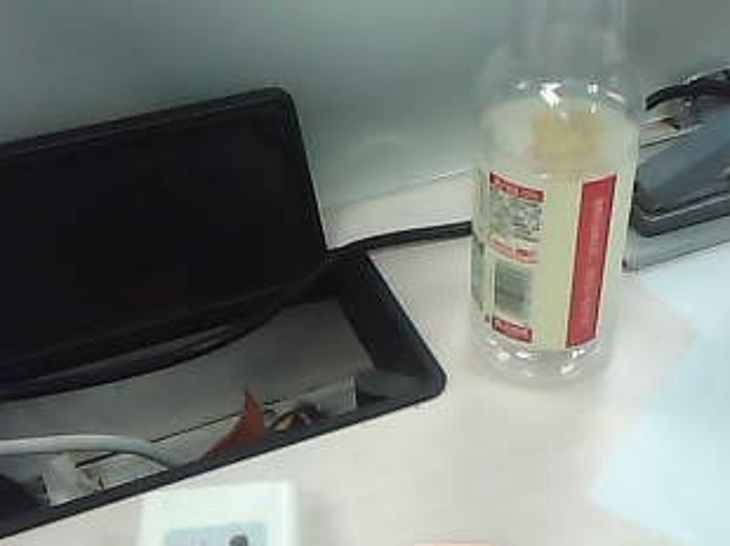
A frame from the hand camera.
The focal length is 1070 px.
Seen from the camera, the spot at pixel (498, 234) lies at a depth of 0.413 meters.
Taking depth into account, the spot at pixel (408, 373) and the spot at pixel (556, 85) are 0.150 meters apart.
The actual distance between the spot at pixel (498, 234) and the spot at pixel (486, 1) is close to 0.160 meters.
